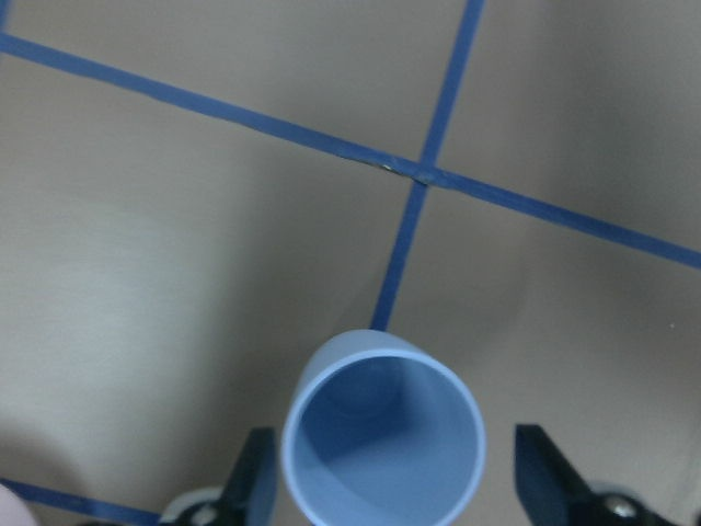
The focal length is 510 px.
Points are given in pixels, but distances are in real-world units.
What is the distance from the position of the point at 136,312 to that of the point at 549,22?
0.288 metres

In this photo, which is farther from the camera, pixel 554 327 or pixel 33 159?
pixel 554 327

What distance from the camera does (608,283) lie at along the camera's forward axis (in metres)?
0.313

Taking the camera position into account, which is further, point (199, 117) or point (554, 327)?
point (554, 327)

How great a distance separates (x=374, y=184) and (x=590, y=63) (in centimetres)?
14.6

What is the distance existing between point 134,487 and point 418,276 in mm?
205

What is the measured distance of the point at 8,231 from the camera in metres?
0.276

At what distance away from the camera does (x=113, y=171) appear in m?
0.278

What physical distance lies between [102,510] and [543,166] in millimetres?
327

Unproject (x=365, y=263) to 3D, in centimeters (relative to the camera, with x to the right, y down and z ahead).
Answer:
(0.3, 0.1, 29.7)

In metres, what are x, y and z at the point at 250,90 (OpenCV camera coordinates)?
(-0.060, -0.095, 0.281)

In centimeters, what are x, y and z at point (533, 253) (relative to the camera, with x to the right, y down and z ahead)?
(10.4, -0.5, 30.7)

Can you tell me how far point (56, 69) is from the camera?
0.889 ft

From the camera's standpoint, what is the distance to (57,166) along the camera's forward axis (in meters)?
0.275

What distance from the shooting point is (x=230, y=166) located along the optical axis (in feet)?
0.934

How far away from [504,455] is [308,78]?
0.830 feet

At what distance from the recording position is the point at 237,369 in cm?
29.5

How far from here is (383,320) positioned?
30.2 cm

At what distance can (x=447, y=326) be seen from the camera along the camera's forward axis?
30.5cm

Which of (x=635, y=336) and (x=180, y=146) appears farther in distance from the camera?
(x=635, y=336)

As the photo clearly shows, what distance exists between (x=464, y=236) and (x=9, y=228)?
0.253 m
